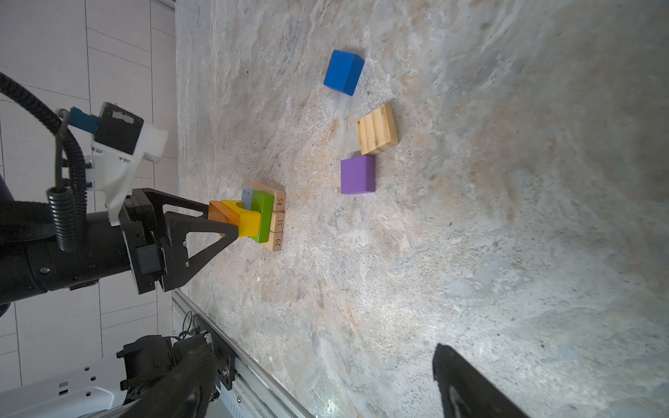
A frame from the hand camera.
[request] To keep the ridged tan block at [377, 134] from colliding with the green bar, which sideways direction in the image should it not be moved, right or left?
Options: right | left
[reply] left
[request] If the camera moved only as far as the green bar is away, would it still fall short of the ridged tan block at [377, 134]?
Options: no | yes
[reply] no
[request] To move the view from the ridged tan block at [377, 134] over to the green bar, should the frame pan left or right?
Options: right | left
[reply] left
